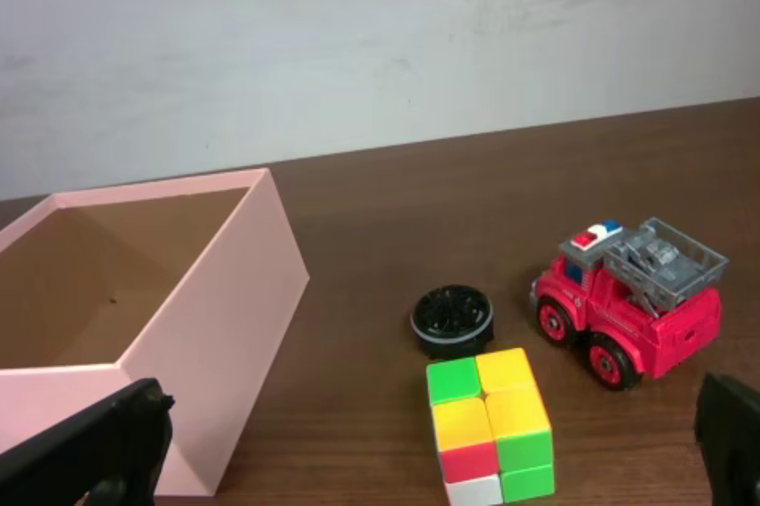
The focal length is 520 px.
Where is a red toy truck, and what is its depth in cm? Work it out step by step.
Position in the image: (623, 291)
Endpoints: (567, 242), (696, 348)
Span in pixels = sqrt((696 - 567)^2 + (348 - 242)^2) = 167 px
Real span ≈ 8.6 cm
Distance from the camera = focal length * real span / span in pixels = 520 * 8.6 / 167 = 26.8 cm
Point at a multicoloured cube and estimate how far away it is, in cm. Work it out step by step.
Position in the image: (492, 425)
Endpoints: (436, 439), (546, 419)
Span in pixels = sqrt((546 - 436)^2 + (439 - 419)^2) = 112 px
Real span ≈ 4.8 cm
Distance from the camera = focal length * real span / span in pixels = 520 * 4.8 / 112 = 22.3 cm
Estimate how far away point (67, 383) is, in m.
0.23
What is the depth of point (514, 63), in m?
0.59
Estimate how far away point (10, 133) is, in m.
0.67
